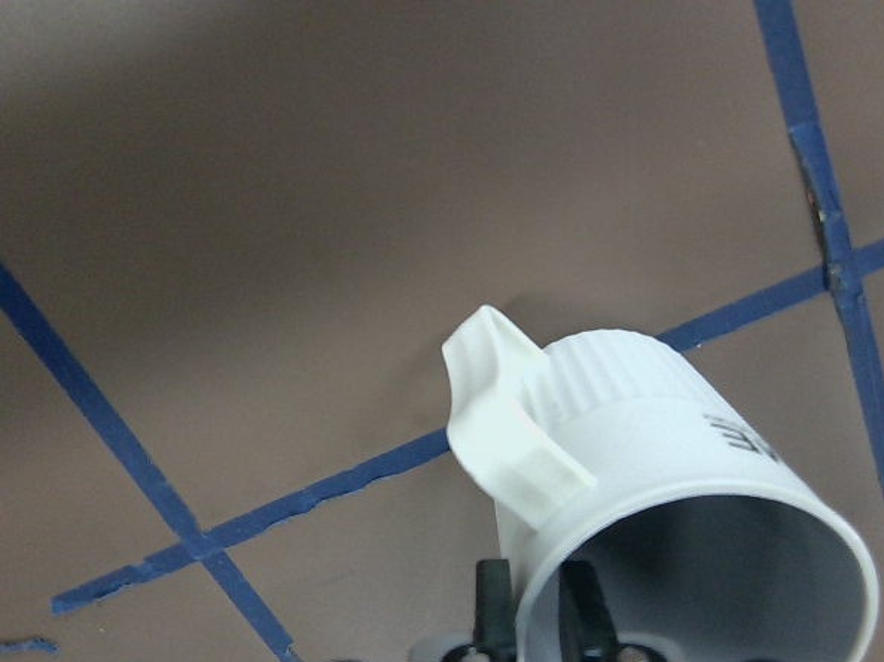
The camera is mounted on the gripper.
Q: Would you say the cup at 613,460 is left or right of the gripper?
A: Right.
